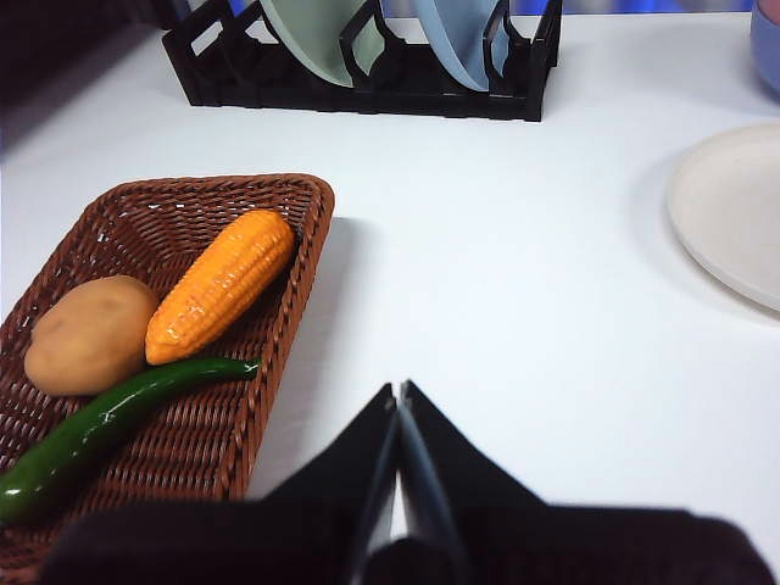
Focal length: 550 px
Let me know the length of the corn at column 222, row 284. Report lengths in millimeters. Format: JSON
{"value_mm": 128}
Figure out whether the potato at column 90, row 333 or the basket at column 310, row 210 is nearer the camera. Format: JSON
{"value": "potato"}
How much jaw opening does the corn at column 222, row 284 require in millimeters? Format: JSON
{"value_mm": 43}
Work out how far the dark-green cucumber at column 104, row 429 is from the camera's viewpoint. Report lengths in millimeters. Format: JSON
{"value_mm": 304}
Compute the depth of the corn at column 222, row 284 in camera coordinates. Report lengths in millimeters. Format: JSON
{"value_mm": 342}
